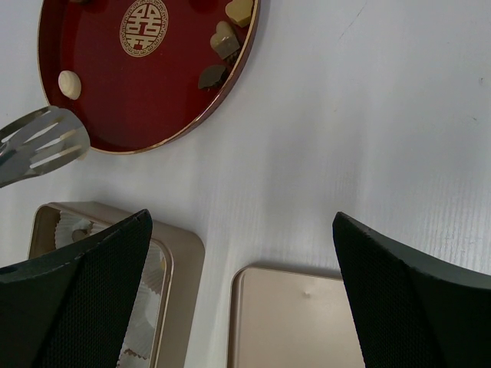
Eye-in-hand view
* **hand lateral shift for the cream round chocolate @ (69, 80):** left: 22.0 cm
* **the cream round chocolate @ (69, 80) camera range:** 37.1 cm
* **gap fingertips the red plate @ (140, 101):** 24.9 cm
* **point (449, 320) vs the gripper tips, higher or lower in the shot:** lower
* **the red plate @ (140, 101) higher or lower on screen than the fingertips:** higher
